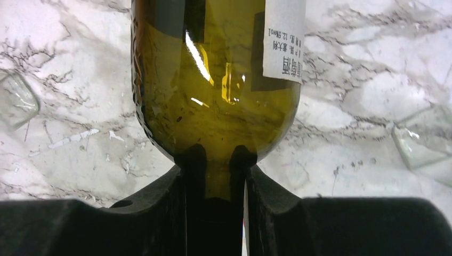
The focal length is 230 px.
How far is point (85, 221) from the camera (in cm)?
4.1
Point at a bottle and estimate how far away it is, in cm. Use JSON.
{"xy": [217, 48], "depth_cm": 8.5}
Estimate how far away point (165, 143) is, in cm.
10.1
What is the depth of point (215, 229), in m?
0.11
